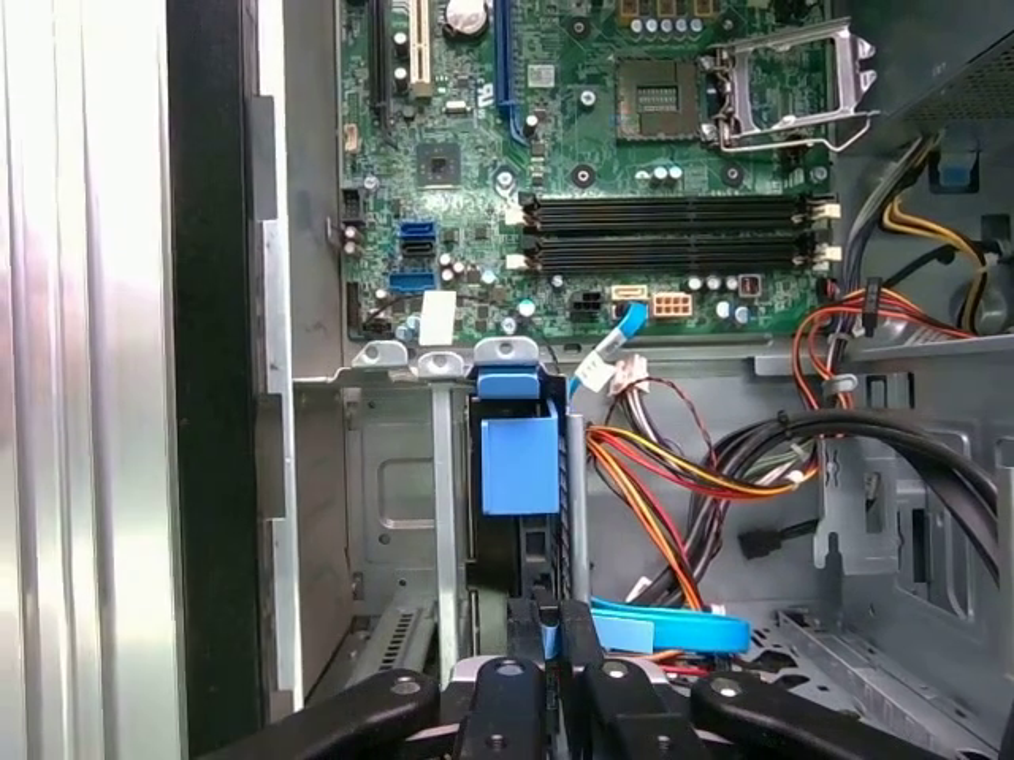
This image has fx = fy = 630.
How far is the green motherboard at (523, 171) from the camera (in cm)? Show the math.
True size: about 24.4 cm
Opposite edges: (343, 171), (829, 171)
Apparent size = 829 - 343 = 486 px
Depth = focal length * true size / apparent size = 630 * 24.4 / 486 = 31.6 cm
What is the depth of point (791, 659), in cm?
28.4
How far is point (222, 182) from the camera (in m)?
0.154
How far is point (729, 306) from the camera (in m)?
0.313
